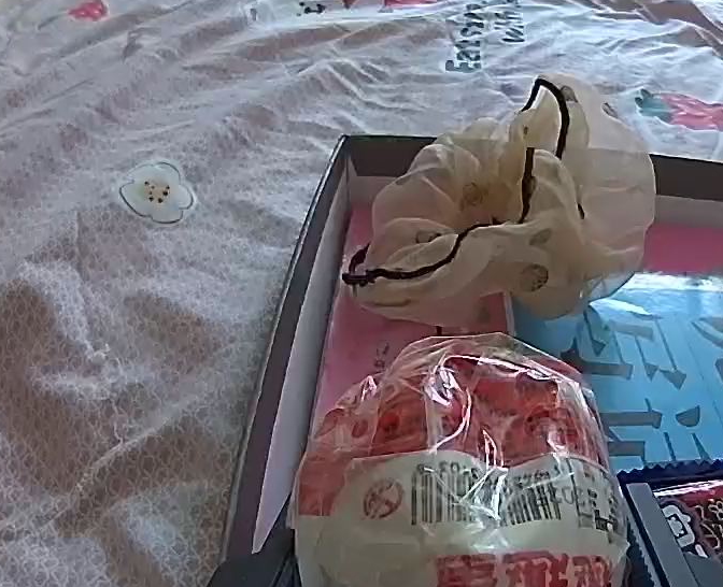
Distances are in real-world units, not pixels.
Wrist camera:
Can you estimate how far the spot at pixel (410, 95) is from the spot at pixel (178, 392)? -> Somewhere around 23.8 centimetres.
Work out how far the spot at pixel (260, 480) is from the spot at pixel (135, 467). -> I'd say 5.3 centimetres.
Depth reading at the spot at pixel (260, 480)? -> Around 13.6 centimetres.
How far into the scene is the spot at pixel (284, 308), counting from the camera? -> The camera is 17.2 centimetres from the spot at pixel (284, 308).
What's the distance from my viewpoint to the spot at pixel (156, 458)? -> About 17.0 centimetres.
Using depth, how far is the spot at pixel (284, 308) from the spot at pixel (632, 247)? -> Around 10.9 centimetres.
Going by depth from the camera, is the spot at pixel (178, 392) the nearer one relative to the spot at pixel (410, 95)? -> yes
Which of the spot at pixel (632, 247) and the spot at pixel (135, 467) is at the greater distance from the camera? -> Probably the spot at pixel (632, 247).
